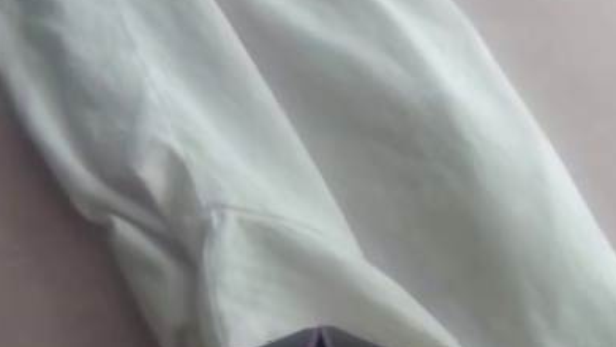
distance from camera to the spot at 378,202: 22.5 cm
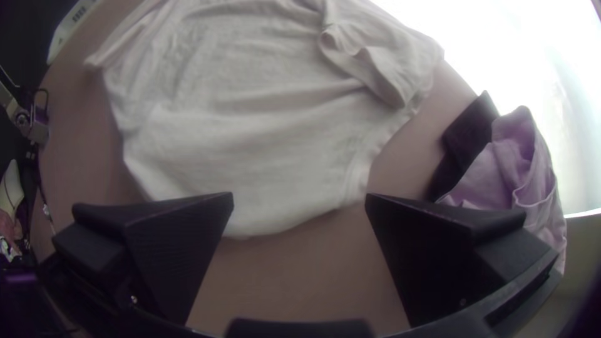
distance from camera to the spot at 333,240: 21.8 cm
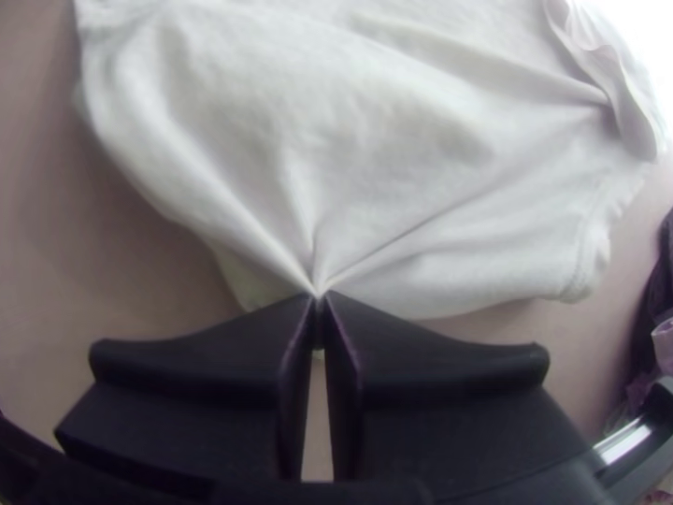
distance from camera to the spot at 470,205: 13.0 cm
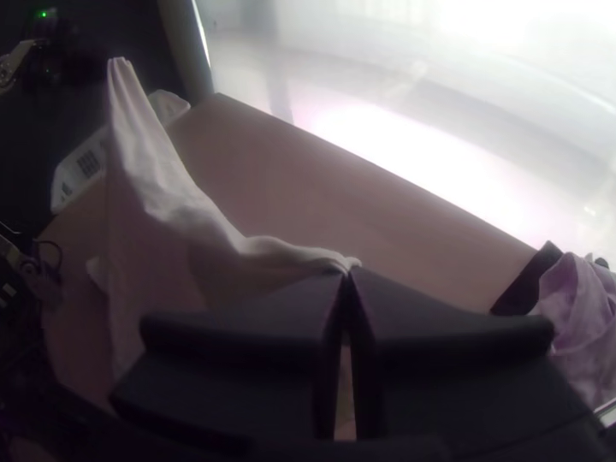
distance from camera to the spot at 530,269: 33.4 cm
